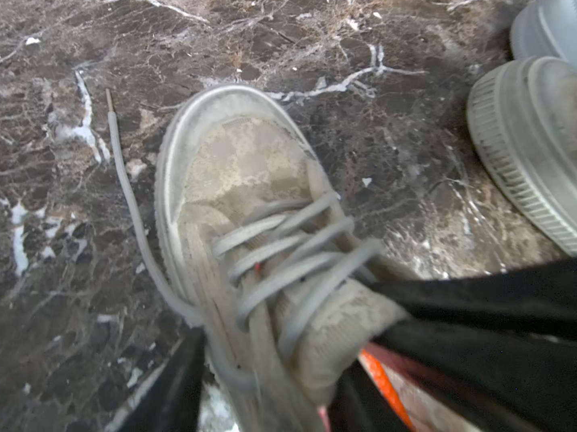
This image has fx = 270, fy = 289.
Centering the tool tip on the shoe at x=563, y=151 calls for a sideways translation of 7.8 in right.
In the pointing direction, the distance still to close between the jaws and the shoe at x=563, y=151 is 4.1 in.
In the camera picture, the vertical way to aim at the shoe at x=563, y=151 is up.
